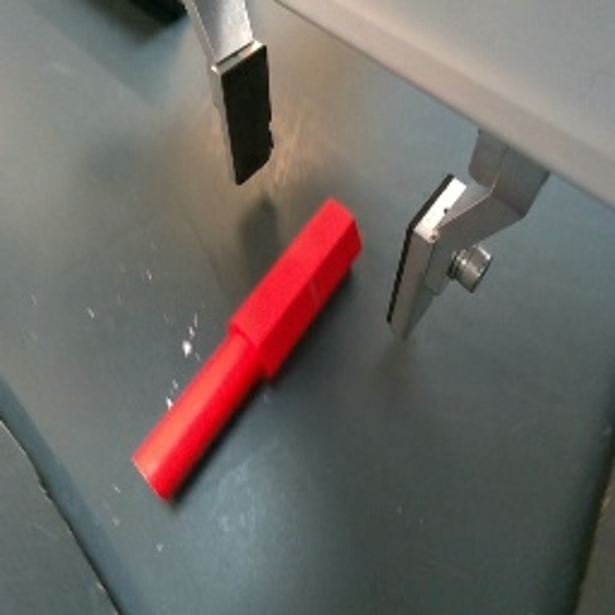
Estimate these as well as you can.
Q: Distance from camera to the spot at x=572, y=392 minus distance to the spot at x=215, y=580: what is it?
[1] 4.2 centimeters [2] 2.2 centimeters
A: 2
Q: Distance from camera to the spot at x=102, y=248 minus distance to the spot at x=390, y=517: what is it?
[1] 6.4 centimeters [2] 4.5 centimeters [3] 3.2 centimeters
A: 2
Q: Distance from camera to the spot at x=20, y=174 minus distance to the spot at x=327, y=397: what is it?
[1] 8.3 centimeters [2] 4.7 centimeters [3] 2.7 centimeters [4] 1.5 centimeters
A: 2
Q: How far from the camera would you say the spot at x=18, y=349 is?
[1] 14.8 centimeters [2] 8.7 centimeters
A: 1
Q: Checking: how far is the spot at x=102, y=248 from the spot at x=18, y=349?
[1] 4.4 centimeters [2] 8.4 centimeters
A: 1
